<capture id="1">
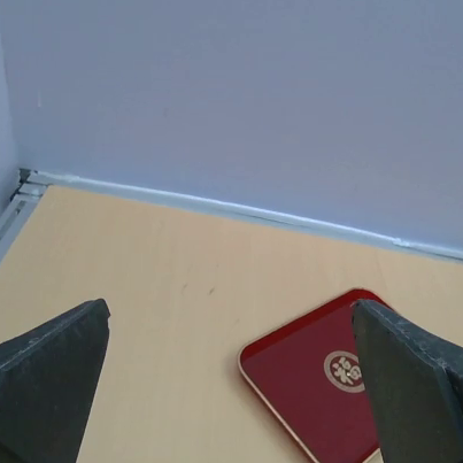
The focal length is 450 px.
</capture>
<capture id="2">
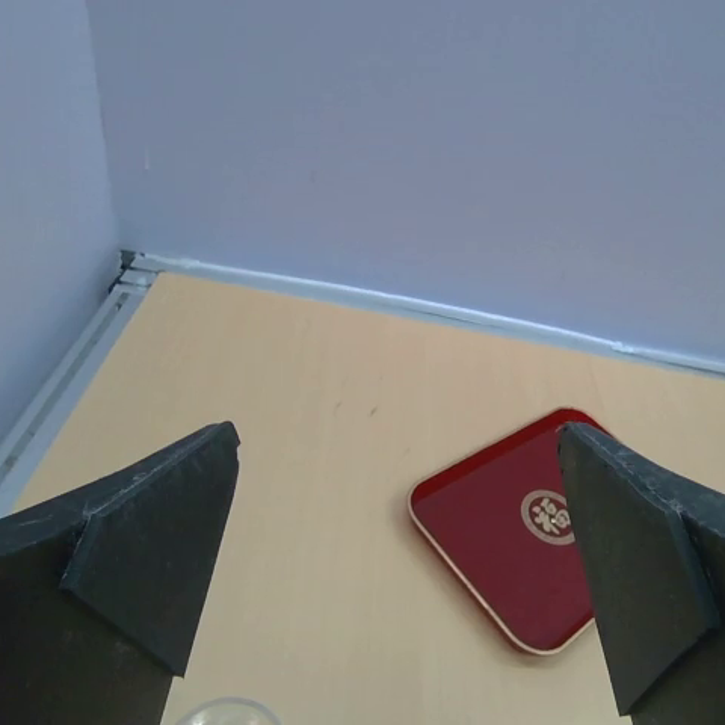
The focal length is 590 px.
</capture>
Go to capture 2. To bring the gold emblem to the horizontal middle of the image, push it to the left.
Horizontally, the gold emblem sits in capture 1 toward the right.
